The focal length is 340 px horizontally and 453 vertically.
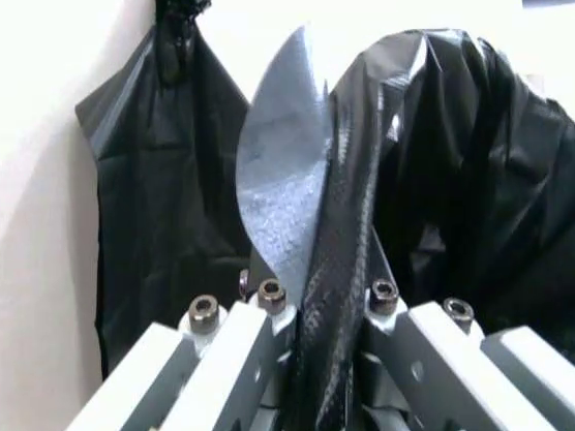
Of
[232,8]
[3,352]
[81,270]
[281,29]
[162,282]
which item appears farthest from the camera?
[281,29]

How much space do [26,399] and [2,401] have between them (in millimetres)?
19

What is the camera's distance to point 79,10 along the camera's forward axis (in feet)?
1.103

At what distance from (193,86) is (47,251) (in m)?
0.224

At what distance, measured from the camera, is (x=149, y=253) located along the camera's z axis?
404mm

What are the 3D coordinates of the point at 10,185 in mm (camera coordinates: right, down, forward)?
(-259, -21, 305)

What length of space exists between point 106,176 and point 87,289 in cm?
12.7

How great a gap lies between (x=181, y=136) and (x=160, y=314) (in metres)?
0.175

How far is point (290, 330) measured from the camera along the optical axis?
94mm

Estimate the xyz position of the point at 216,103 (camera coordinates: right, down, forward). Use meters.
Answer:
(-0.095, -0.112, 0.449)

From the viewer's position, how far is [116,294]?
33.5 centimetres

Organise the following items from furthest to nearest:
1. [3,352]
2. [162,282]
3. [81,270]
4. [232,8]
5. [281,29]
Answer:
[281,29] > [232,8] > [162,282] > [81,270] > [3,352]

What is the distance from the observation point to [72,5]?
0.331 meters

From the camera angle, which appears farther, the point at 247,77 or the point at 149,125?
the point at 247,77

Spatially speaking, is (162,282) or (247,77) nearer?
(162,282)

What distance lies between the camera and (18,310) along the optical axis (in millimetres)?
318

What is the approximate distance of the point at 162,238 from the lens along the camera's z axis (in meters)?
0.423

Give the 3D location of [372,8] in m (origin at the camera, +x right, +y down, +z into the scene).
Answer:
(0.225, -0.408, 0.887)

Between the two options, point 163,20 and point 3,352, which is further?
point 163,20

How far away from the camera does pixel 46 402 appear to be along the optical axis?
0.345 meters

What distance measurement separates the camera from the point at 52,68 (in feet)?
1.058

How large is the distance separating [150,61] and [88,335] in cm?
24.5
